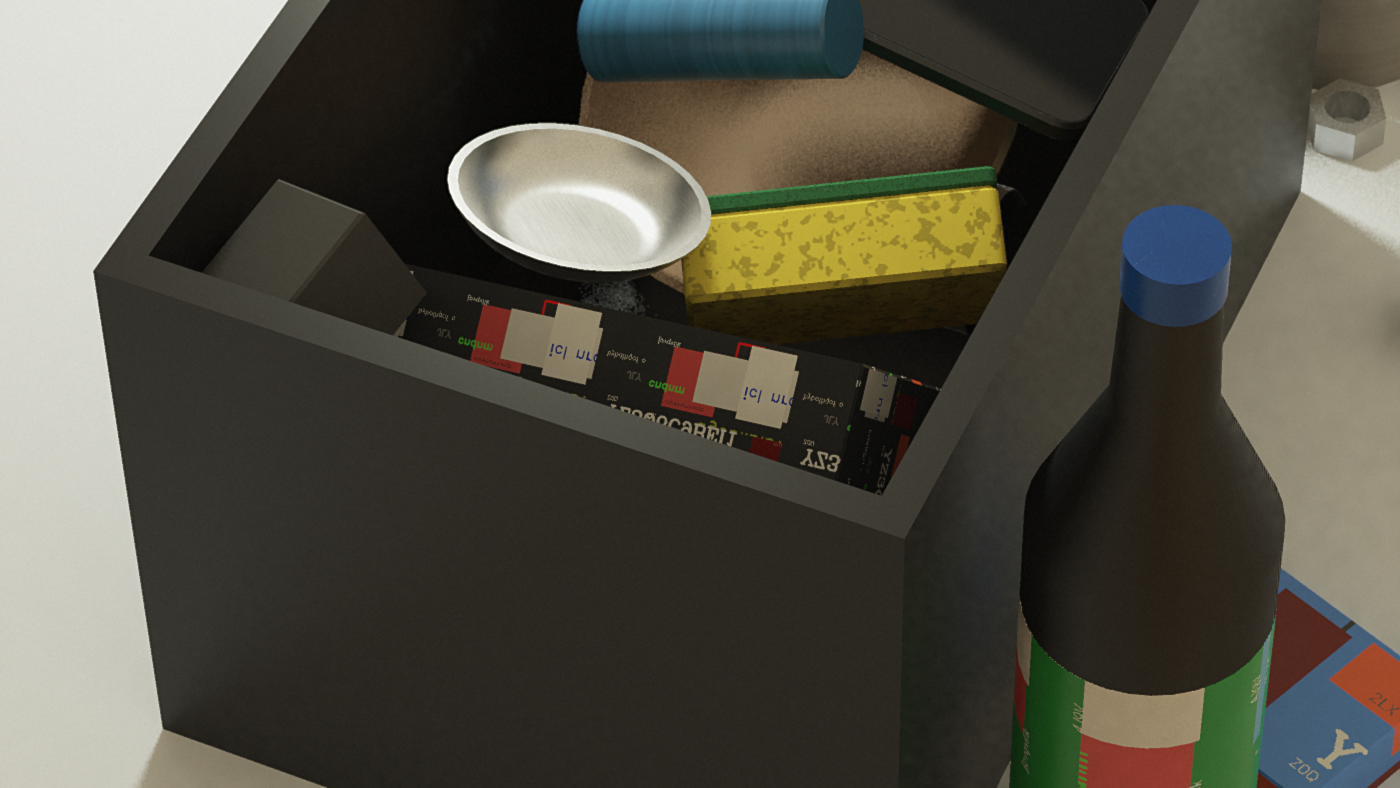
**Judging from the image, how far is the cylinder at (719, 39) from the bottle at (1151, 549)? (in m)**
0.28 metres

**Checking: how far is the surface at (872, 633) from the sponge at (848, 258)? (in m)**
0.17 metres

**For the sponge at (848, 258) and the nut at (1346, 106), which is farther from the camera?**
the nut

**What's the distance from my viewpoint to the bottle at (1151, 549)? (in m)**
1.43 metres

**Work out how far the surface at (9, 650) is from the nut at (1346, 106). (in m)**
0.53 metres

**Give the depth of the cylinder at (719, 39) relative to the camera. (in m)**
1.62 metres

